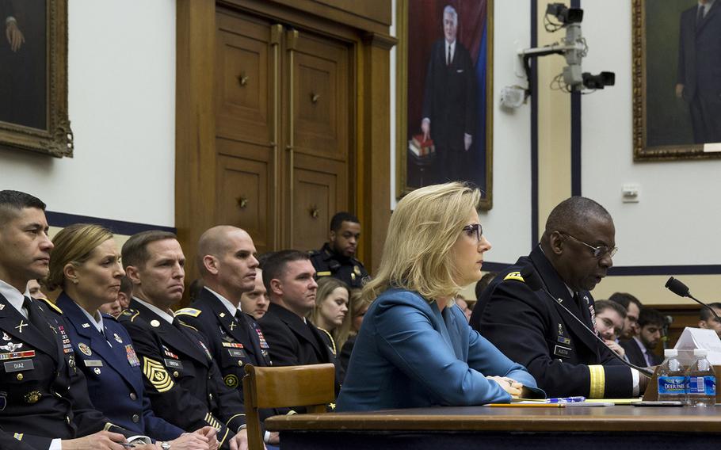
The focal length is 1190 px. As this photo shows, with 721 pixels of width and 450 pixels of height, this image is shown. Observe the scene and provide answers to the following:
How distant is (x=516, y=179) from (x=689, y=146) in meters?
1.58

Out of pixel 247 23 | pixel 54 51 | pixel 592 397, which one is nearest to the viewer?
pixel 592 397

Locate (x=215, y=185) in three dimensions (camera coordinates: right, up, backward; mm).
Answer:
(-936, 254, -7711)

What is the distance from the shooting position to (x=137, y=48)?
23.1ft

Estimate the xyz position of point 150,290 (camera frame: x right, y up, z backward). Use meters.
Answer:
(-0.82, -0.26, -4.66)

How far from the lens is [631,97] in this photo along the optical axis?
1093 centimetres

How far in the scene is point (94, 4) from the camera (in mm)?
6711

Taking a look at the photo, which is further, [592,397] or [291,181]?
[291,181]

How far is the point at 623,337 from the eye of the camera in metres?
8.12

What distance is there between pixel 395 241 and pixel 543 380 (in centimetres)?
87

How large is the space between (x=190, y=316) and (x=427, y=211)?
2.11 meters

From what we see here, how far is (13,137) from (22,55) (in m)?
0.46

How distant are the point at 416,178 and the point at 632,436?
24.2ft

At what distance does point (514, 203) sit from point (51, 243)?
23.5ft

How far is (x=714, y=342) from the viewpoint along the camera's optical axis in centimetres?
355

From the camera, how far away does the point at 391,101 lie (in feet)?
30.9

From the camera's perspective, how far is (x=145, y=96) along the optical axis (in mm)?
7094

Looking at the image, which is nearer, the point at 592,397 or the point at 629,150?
the point at 592,397

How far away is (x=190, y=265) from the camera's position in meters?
7.02

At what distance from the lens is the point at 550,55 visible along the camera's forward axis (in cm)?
1102

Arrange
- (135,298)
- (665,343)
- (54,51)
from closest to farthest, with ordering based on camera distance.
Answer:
(135,298) < (54,51) < (665,343)

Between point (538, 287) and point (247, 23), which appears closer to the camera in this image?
point (538, 287)

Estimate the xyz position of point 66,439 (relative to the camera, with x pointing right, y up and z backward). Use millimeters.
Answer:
(-918, -670, -3723)
